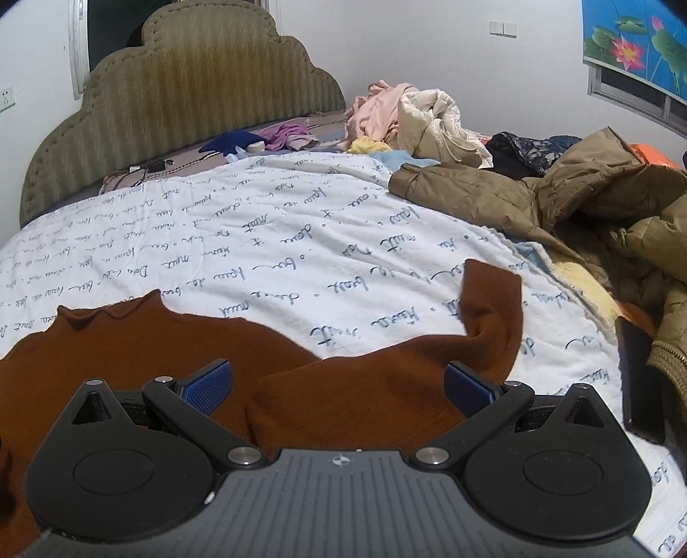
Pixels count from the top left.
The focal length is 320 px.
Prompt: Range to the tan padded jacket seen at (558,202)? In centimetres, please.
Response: 35.0

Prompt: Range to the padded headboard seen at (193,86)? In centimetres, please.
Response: 115.6

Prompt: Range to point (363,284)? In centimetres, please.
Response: 32.2

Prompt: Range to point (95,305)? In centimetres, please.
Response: 31.4

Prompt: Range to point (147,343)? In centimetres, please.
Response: 26.2

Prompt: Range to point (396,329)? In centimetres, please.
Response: 27.4

